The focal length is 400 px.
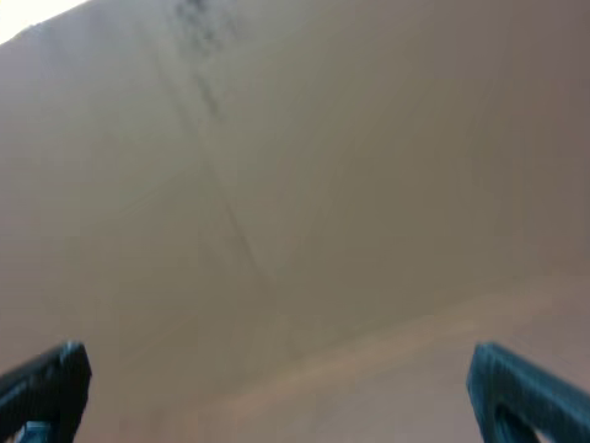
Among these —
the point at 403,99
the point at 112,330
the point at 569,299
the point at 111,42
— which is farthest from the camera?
the point at 112,330

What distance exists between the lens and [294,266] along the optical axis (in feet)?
2.496

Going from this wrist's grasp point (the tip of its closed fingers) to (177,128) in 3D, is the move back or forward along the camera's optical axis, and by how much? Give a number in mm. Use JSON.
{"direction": "forward", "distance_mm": 550}

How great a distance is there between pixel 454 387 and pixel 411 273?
0.704ft

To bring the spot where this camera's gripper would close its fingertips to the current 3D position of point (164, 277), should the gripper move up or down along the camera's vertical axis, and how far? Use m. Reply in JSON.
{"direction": "down", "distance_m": 0.072}

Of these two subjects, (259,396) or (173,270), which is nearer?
(173,270)

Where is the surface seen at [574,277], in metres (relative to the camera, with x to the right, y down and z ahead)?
(0.518, 0.104, 0.764)

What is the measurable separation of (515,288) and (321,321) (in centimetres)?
38.2

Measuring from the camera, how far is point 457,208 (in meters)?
0.747

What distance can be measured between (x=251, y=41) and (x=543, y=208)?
60.5cm

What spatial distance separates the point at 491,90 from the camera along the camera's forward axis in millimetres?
671

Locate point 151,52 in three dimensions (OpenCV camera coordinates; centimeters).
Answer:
(-22.1, -26.0, 59.9)

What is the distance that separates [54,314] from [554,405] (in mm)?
868

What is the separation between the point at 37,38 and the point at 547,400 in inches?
28.78

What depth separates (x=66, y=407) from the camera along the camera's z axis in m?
0.084

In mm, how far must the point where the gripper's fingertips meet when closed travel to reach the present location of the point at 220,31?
608

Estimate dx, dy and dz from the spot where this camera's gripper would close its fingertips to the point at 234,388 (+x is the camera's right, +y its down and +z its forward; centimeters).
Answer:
(-12.5, 32.2, 75.3)

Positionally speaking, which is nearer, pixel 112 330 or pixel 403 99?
pixel 403 99

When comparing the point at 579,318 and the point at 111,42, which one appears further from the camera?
the point at 579,318

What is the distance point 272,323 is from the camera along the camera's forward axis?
80.6 cm

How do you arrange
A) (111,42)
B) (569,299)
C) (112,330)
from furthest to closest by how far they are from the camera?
(112,330) → (569,299) → (111,42)

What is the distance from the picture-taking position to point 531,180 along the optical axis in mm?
738

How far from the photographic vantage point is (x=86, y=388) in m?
0.095

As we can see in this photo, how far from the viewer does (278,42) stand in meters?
0.613

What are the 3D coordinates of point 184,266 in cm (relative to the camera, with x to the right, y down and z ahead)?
(-20.7, 8.4, 73.9)

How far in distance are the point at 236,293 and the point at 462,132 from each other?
0.501 metres

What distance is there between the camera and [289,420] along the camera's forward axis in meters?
0.720
